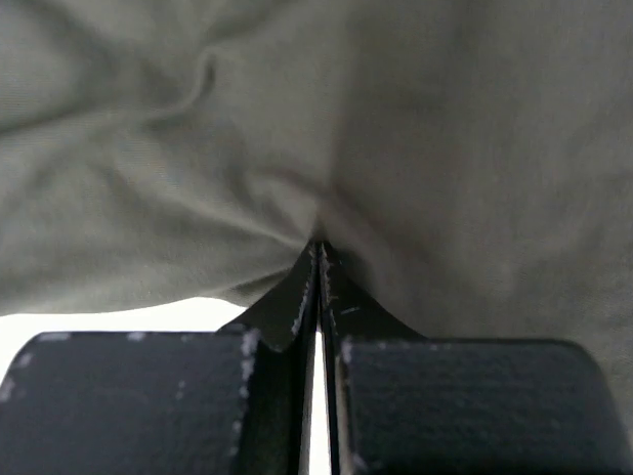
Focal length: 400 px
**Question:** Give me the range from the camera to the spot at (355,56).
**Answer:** 5.1 in.

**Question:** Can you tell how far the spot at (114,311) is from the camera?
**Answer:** 7.0 in.

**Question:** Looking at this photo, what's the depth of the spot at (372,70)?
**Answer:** 5.1 in.

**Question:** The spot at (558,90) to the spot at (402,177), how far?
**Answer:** 2.1 in.

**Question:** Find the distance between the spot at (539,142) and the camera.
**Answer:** 4.8 in.

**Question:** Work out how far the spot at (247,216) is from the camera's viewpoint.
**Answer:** 6.1 in.

